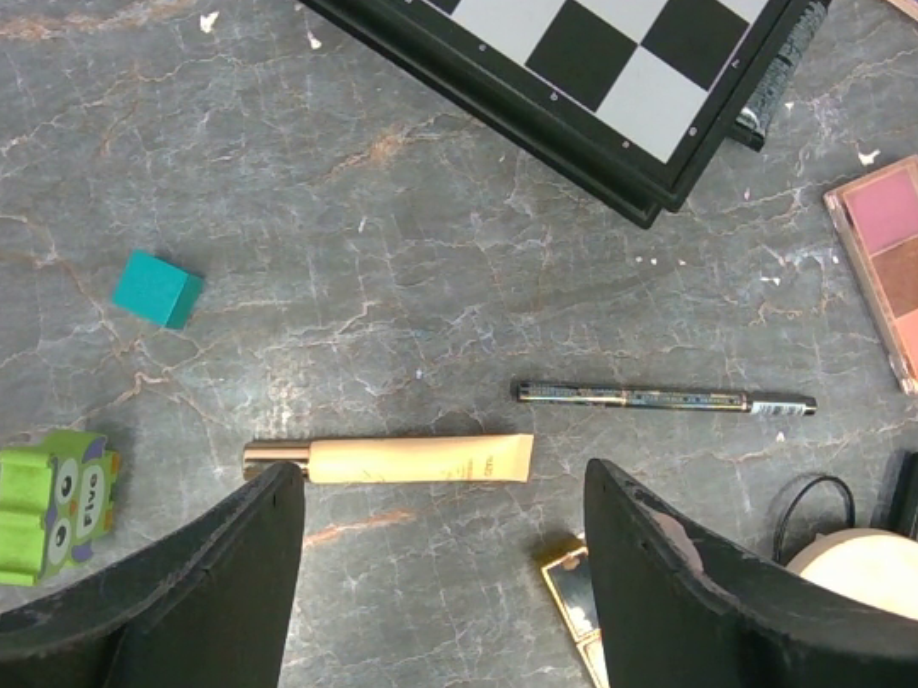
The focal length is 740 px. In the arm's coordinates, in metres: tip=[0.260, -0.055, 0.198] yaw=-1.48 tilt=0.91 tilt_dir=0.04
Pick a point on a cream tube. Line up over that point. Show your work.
Cream tube: pixel (456, 457)
Going straight down, the gripper lands at: (417, 438)
Offset right in the picture ≈ 0.016 m
Offset up in the picture ≈ -0.008 m
Picture right, in the arm's axes = (cos(yaw), sin(yaw)) = (cos(-1.48), sin(-1.48)) = (0.091, -0.996)
Picture up, in the arm's axes = (-sin(yaw), cos(yaw)) = (0.996, 0.091)
Move = offset right × picture right + offset up × picture up = 0.016 × (0.091, -0.996) + (-0.008) × (0.996, 0.091) = (-0.007, -0.017) m
Target = tip + move = (0.260, -0.055) + (-0.007, -0.017) = (0.253, -0.072) m
Length of the move = √((-0.007)² + (-0.017)²) = 0.018 m
Lined up before moving (within 0.02 m)? 0.018 < 0.02, so yes
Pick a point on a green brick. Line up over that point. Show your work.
Green brick: pixel (155, 293)
Going straight down, the gripper lands at: (417, 438)
Offset right in the picture ≈ -0.108 m
Offset up in the picture ≈ 0.062 m
Picture right, in the arm's axes = (cos(yaw), sin(yaw)) = (cos(-1.48), sin(-1.48)) = (0.091, -0.996)
Picture up, in the arm's axes = (-sin(yaw), cos(yaw)) = (0.996, 0.091)
Move = offset right × picture right + offset up × picture up = -0.108 × (0.091, -0.996) + 0.062 × (0.996, 0.091) = (0.052, 0.113) m
Target = tip + move = (0.260, -0.055) + (0.052, 0.113) = (0.312, 0.058) m
Length of the move = √(0.052² + 0.113²) = 0.124 m
Lined up before moving (within 0.02 m)? 0.124 ≥ 0.02, so no
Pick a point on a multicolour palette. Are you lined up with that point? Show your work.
Multicolour palette: pixel (886, 213)
Going straight down, the gripper lands at: (417, 438)
Offset right in the picture ≈ 0.222 m
Offset up in the picture ≈ 0.104 m
Picture right, in the arm's axes = (cos(yaw), sin(yaw)) = (cos(-1.48), sin(-1.48)) = (0.091, -0.996)
Picture up, in the arm's axes = (-sin(yaw), cos(yaw)) = (0.996, 0.091)
Move = offset right × picture right + offset up × picture up = 0.222 × (0.091, -0.996) + 0.104 × (0.996, 0.091) = (0.124, -0.212) m
Target = tip + move = (0.260, -0.055) + (0.124, -0.212) = (0.384, -0.267) m
Length of the move = √(0.124² + (-0.212)²) = 0.246 m
Lined up (within 0.02 m)? 0.246 ≥ 0.02, so no
